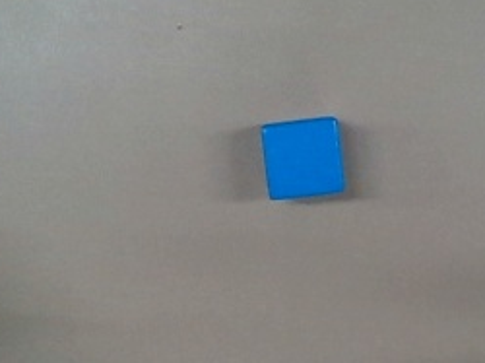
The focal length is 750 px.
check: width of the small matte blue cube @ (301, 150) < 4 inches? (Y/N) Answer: Y
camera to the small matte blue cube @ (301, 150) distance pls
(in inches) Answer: Roughly 19.3 inches
